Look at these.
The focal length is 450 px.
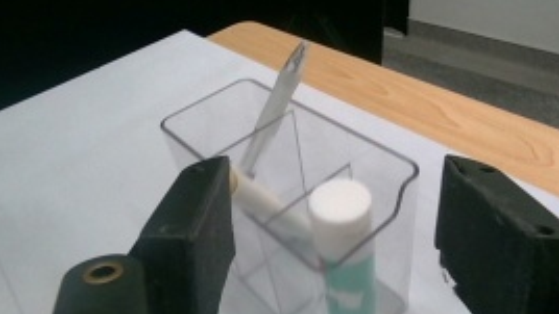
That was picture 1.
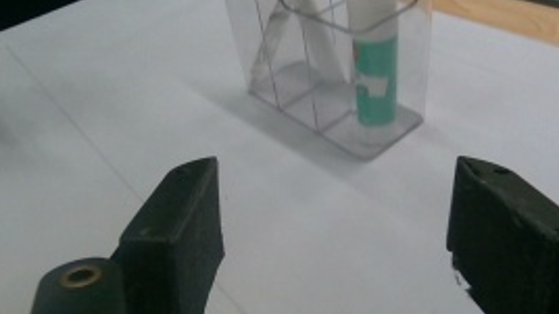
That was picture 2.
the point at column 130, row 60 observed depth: 0.420 m.
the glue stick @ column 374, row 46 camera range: 0.222 m.
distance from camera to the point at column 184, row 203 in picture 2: 0.082 m.
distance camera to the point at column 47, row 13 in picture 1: 1.086 m.
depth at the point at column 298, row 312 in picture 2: 0.204 m.
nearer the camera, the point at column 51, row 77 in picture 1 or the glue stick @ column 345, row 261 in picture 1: The glue stick @ column 345, row 261 in picture 1.
